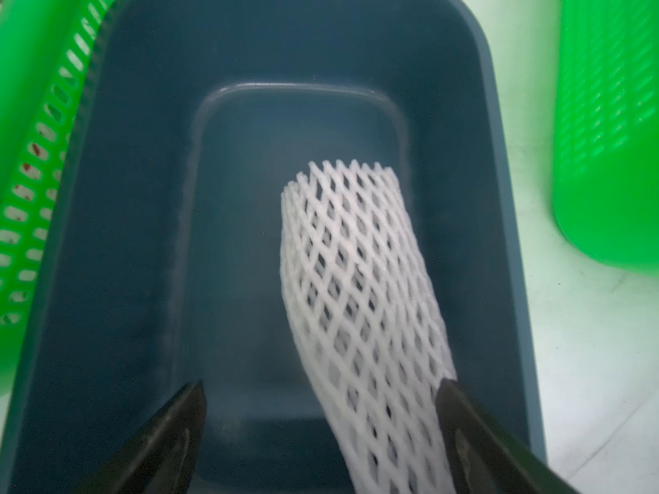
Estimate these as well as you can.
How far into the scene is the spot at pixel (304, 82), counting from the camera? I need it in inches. Its depth is about 6.7 inches.
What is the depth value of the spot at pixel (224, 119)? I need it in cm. Approximately 16.7 centimeters.
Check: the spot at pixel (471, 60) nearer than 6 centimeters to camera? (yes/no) No
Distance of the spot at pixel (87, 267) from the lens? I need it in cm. The spot at pixel (87, 267) sits about 10.5 centimeters away.
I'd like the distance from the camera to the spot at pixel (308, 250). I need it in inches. Estimated at 4.7 inches.
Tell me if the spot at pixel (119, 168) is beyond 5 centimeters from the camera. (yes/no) Yes
